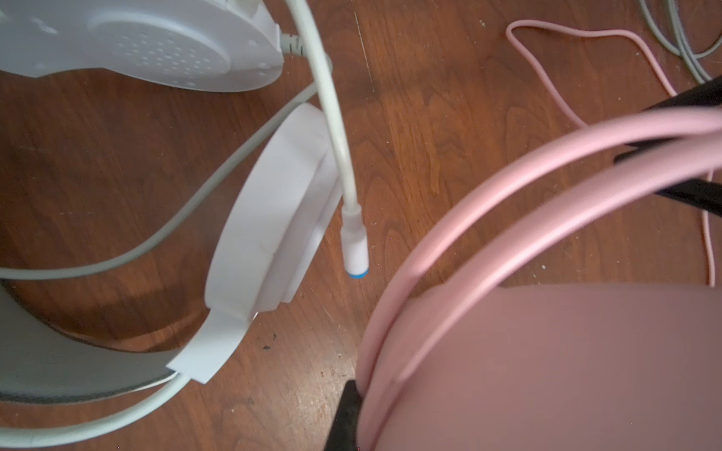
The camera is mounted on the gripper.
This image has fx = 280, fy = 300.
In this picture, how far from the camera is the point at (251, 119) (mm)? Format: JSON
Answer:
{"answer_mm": 186}
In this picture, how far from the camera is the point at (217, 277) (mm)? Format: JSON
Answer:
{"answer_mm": 98}
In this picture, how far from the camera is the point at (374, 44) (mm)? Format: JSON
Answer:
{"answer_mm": 205}
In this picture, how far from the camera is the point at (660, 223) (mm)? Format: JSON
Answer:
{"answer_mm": 274}
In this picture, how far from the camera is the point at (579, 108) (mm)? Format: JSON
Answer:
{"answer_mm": 249}
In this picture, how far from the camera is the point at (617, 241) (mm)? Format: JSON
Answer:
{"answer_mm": 261}
